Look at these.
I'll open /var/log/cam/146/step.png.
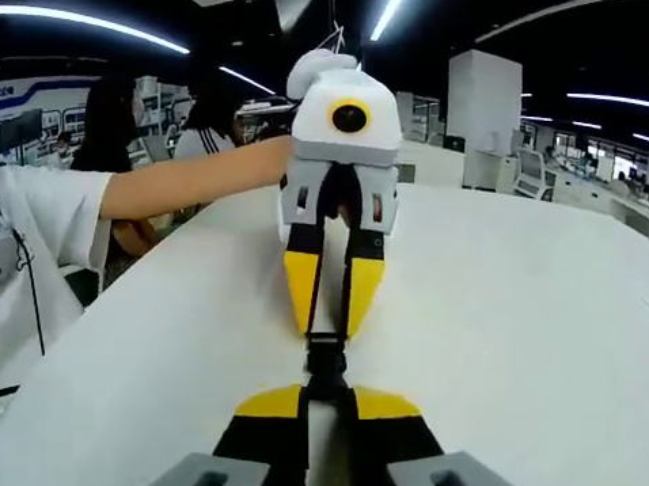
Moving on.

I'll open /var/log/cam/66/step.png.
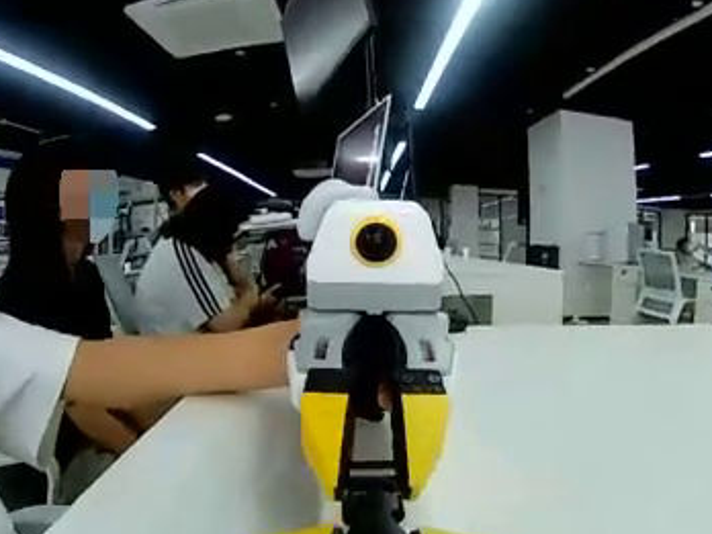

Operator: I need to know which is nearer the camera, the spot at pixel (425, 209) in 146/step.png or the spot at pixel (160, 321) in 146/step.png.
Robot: The spot at pixel (160, 321) in 146/step.png.
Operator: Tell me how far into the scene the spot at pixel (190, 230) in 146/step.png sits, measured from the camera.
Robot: 34.5 cm.
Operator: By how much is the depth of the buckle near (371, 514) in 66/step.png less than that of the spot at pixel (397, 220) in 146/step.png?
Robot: 26.7 cm.
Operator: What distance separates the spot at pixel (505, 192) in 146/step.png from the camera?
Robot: 322.2 cm.
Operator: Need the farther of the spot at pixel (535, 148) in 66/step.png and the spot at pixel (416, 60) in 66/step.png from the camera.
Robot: The spot at pixel (535, 148) in 66/step.png.
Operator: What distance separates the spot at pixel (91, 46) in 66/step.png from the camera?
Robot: 275.3 cm.
